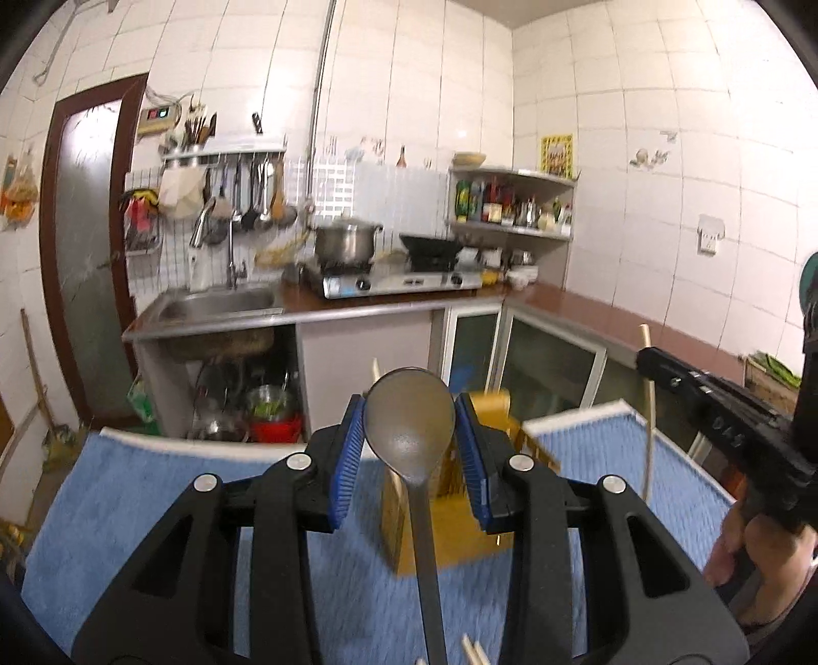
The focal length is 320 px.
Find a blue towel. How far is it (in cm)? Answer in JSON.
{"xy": [359, 594], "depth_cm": 22.1}
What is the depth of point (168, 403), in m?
0.943
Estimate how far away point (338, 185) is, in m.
1.438
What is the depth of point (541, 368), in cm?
128.4
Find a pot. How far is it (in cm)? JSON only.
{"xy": [345, 241], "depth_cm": 116.5}
